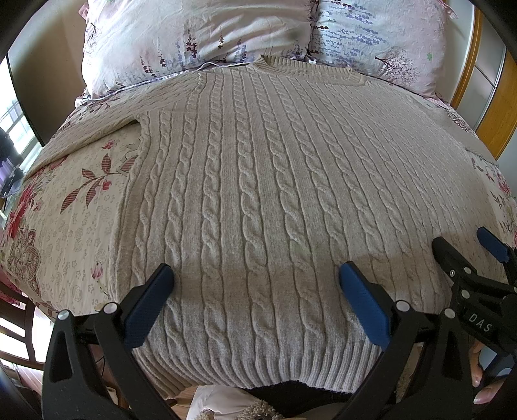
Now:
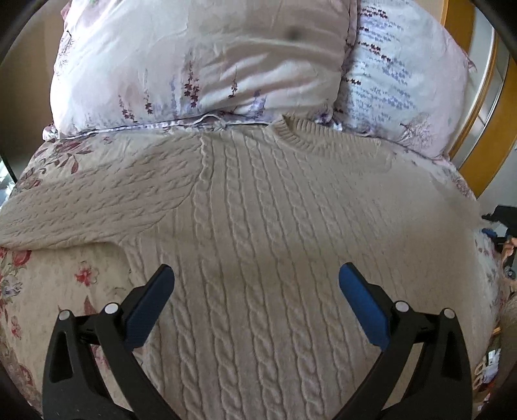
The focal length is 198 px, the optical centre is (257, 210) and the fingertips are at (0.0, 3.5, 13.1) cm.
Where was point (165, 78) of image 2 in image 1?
[172, 42]
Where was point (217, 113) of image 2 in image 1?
[213, 61]
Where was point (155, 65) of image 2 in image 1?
[164, 34]
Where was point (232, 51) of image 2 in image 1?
[216, 17]
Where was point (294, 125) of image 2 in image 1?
[271, 61]
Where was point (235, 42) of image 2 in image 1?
[217, 11]
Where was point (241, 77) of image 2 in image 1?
[225, 33]
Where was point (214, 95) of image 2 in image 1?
[207, 47]
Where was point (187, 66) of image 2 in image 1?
[186, 31]
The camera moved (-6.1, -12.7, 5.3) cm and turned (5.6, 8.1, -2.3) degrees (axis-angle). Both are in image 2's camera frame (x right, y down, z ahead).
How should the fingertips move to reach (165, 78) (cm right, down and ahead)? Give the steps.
Same point in image 1: (172, 42)
Lens distortion: too large to triangulate
Estimated depth ~ 19.0 cm
Right of the camera ~ -11.6 cm
Down from the camera ~ -16.7 cm
Offset = (right, down, depth) - fingertips = (-11.6, -16.7, 19.0) - (0.0, 3.5, 13.1) = (-11.6, -20.2, 5.9) cm
If I closed now, would that point be between the fingertips? no
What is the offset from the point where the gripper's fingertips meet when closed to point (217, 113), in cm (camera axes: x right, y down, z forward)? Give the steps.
Same point in image 1: (213, 61)
Lens distortion: too large to triangulate
Estimated depth ~ 26.5 cm
Right of the camera ~ -5.9 cm
Down from the camera ~ -14.4 cm
Offset = (right, down, depth) - fingertips = (-5.9, -14.4, 26.5) - (0.0, 3.5, 13.1) = (-5.9, -17.9, 13.4) cm
If I closed now, would that point be between the fingertips? no
